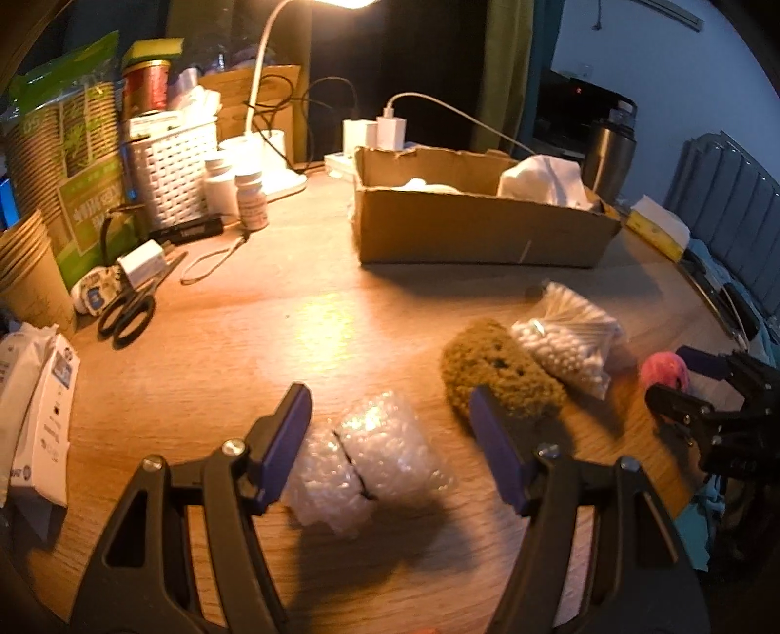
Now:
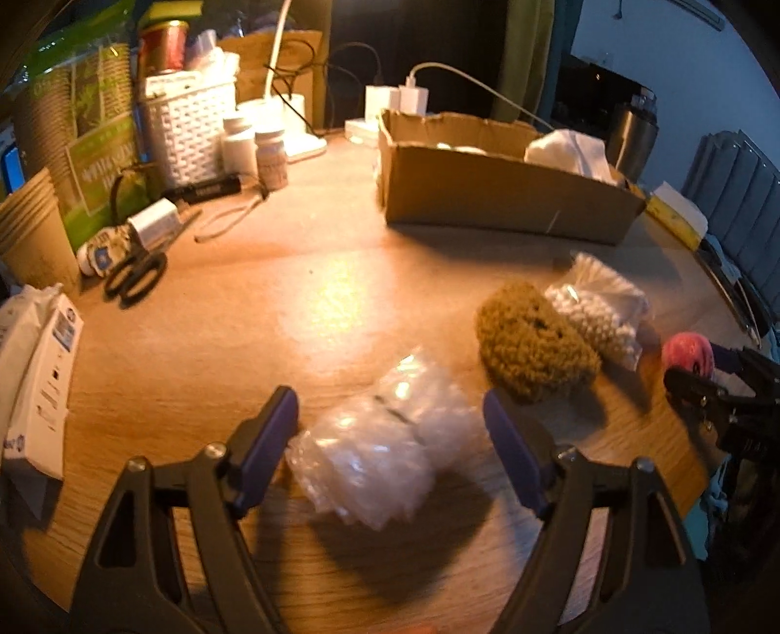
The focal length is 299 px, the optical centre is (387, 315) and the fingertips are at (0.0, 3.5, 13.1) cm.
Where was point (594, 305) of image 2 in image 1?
[561, 337]
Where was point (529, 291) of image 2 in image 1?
[492, 330]
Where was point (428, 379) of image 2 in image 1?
[396, 415]
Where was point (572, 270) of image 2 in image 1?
[543, 301]
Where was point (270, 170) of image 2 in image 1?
[250, 212]
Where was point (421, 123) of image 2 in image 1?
[395, 159]
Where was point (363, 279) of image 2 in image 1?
[336, 322]
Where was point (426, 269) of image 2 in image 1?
[397, 310]
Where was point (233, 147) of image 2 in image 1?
[215, 188]
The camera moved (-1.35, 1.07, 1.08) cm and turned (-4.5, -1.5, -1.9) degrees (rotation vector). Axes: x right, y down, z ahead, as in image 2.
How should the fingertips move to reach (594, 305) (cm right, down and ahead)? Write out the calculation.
Same point in image 1: (561, 337)
Lens distortion: too large to triangulate
Depth by eye ≈ 14.3 cm
Right of the camera ≈ 12.0 cm
Down from the camera ≈ -0.6 cm
From the fingertips = (right, down, depth) - fingertips = (12.0, -0.6, 14.3) - (0.0, 3.5, 13.1) = (12.0, -4.1, 1.2) cm
Would closing now pinch that exact spot? no
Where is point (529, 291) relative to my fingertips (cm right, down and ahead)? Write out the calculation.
Same point in image 1: (492, 330)
Lens distortion: too large to triangulate
Depth by eye ≈ 14.8 cm
Right of the camera ≈ 7.7 cm
Down from the camera ≈ -1.3 cm
From the fingertips = (right, down, depth) - fingertips = (7.7, -1.3, 14.8) - (0.0, 3.5, 13.1) = (7.7, -4.8, 1.7) cm
Would closing now pinch that exact spot? no
